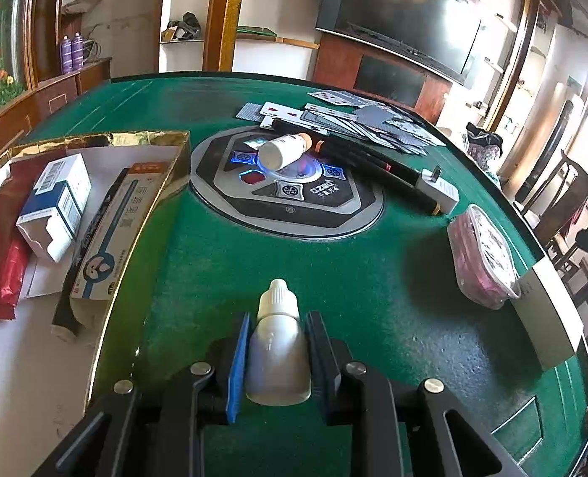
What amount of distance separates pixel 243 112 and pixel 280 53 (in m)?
1.30

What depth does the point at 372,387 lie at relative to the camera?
67 millimetres

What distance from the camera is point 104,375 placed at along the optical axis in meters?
0.07

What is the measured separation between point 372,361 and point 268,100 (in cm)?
41.2

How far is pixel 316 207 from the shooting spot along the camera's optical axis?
20.7 centimetres

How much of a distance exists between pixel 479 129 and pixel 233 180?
2114 millimetres

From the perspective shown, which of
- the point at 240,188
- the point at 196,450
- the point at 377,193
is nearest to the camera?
the point at 196,450

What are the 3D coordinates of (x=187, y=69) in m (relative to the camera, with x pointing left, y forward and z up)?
(0.580, 1.146, 0.972)

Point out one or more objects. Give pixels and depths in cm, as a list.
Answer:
- open gold-edged box (161, 237): 13.9 cm
- long toothpaste box (111, 238): 11.8 cm
- small white dropper bottle (278, 347): 9.5 cm

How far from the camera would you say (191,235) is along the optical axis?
0.525 ft

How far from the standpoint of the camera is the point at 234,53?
1177 mm

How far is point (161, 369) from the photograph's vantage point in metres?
0.10

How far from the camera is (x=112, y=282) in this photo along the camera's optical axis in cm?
10.2

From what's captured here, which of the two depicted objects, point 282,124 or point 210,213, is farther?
point 282,124

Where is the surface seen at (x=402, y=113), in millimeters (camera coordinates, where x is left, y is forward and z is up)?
(-253, 511, 290)

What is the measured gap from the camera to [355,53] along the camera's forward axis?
126.9cm

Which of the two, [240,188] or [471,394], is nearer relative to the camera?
[471,394]

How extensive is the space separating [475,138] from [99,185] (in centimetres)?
212.1
